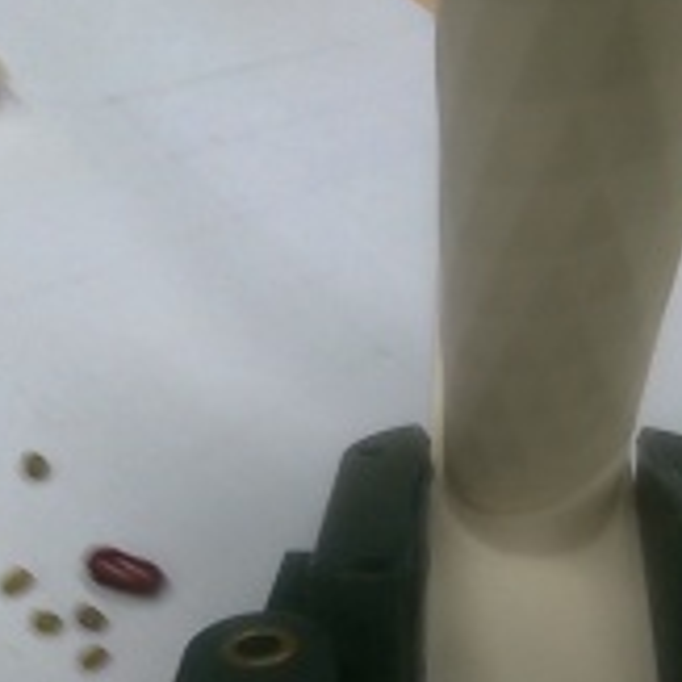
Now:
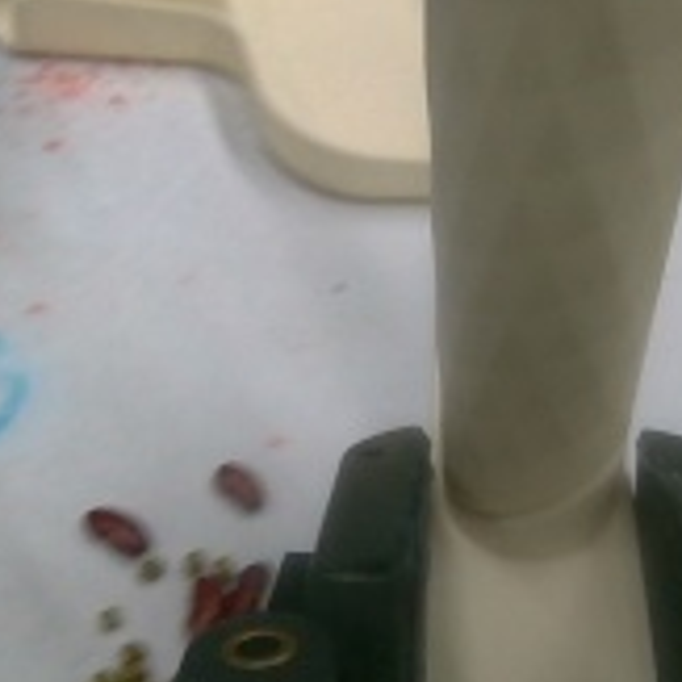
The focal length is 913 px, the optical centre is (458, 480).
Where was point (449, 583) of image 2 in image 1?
moved
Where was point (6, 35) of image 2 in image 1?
out of view
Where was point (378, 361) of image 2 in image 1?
out of view
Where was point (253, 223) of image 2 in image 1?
out of view
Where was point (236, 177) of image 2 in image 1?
out of view
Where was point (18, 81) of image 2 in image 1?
out of view
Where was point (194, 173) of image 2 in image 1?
out of view
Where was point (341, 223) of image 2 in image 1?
out of view
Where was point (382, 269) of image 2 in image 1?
out of view
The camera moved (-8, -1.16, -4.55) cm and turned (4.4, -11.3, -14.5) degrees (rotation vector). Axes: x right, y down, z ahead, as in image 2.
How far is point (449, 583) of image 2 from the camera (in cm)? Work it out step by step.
Match in image 1: it moved, so can't triangulate
Depth ≈ 9.8 cm
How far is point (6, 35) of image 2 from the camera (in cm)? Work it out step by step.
Match in image 1: out of view, so can't triangulate
Depth ≈ 29.1 cm
